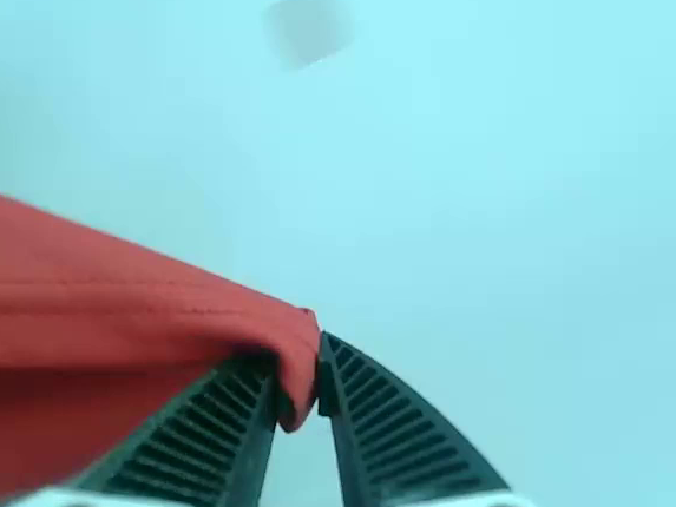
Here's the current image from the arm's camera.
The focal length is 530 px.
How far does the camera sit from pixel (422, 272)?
0.464 meters.
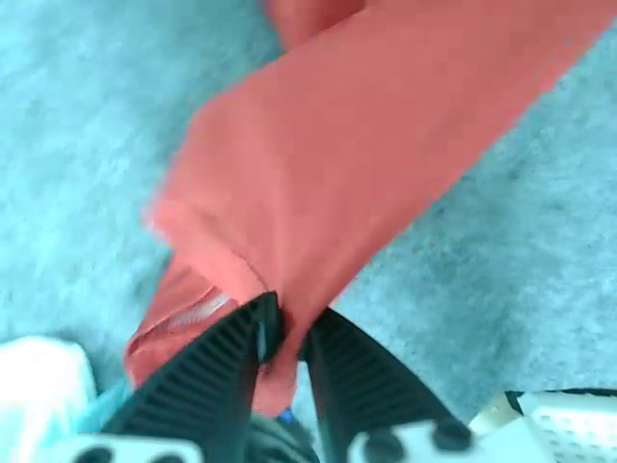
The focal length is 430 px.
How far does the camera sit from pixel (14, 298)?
0.241 meters.
